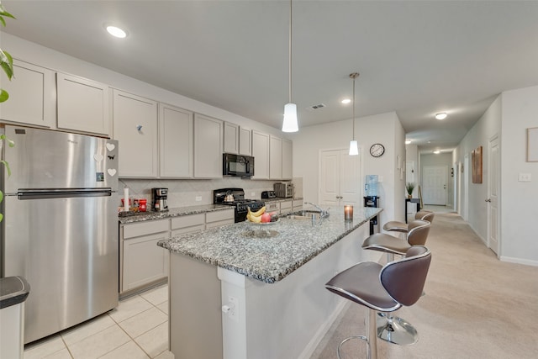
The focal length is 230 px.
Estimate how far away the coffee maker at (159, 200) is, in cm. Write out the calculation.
Opposite edges: (159, 187), (159, 211)
Physical span ~ 31.5 cm
Span in pixels = 211 - 187 = 24 px
Depth = focal length * physical span / span in pixels = 230 * 31.5 / 24 = 301.9 cm
